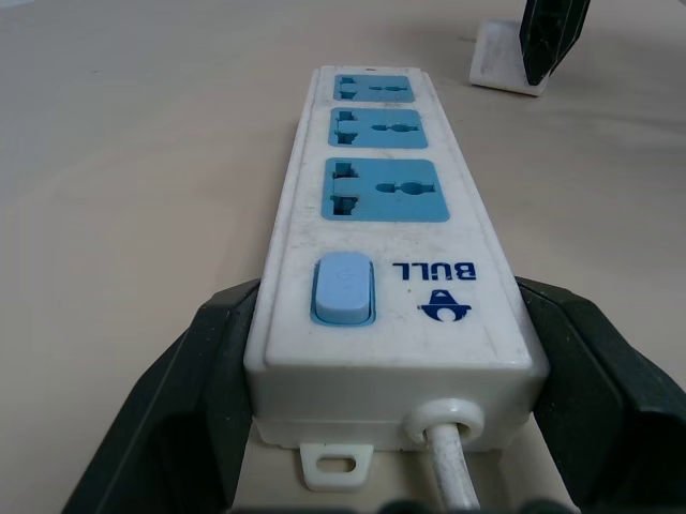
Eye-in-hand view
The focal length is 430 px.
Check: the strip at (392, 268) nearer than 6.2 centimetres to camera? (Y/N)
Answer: N.
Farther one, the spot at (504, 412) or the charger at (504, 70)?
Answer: The charger at (504, 70).
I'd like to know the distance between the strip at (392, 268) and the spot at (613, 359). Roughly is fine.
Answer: 4 centimetres.
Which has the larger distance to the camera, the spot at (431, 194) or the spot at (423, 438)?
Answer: The spot at (431, 194).
